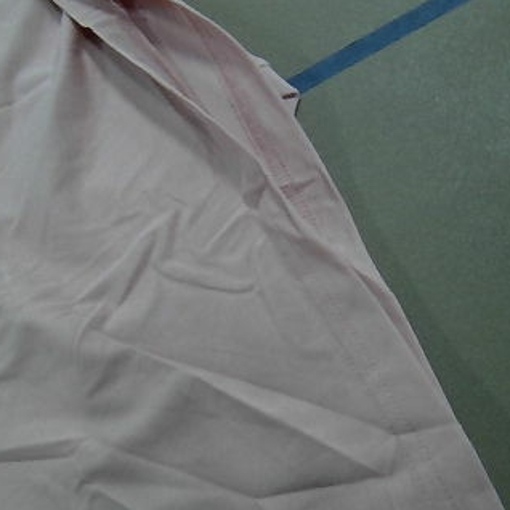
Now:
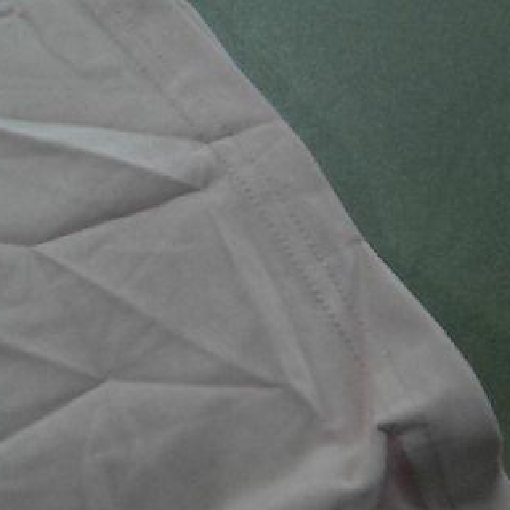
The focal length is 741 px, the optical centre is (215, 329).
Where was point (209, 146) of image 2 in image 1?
[396, 438]
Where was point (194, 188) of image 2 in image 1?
[381, 474]
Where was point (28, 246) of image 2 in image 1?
[253, 499]
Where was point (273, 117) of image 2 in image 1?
[452, 417]
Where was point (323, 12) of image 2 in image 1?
[507, 315]
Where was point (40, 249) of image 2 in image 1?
[263, 503]
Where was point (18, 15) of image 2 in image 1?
[257, 294]
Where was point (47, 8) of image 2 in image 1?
[279, 291]
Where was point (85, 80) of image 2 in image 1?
[304, 361]
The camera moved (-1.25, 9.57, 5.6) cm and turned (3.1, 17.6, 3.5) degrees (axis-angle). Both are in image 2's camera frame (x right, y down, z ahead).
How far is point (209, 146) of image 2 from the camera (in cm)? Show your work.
Same point in image 1: (396, 438)
Lens distortion: small
Without the rotation = (396, 438) rotated by (-3.1, -17.6, -3.5) degrees = (173, 472)
Parallax in y = 472 - 146 = 326 px
Pixels from centre = 472 - 329 = 143 px
Depth = (focal length · move down - pixels from centre · move ahead) / parallax = (741 · 9.57 - 143 · 5.6) / 326 = (7091.37 - 800.8) / 326 = 6290.57 / 326 = 19.3 cm
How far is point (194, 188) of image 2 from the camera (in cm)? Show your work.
Same point in image 1: (381, 474)
Lens distortion: small
Without the rotation = (381, 474) rotated by (-3.1, -17.6, -3.5) degrees = (161, 509)
Parallax in y = 509 - 188 = 321 px
Pixels from centre = 509 - 329 = 180 px
Depth = (focal length · move down - pixels from centre · move ahead) / parallax = (741 · 9.57 - 180 · 5.6) / 321 = (7091.37 - 1008) / 321 = 6083.37 / 321 = 19.0 cm
